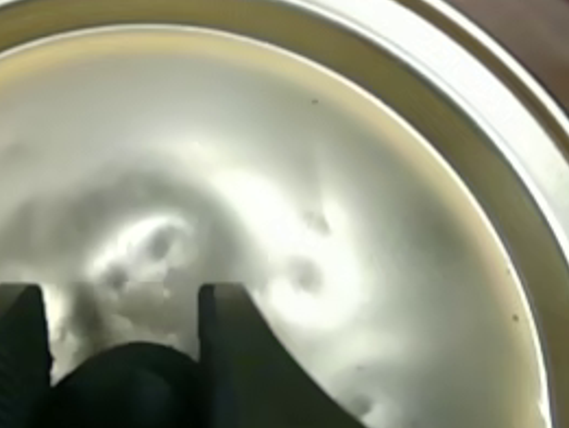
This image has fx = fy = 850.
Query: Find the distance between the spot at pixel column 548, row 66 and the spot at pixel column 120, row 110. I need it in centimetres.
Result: 18.6
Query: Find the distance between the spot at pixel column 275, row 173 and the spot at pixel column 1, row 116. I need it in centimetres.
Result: 5.1
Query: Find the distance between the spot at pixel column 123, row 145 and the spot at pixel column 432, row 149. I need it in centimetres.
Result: 5.5
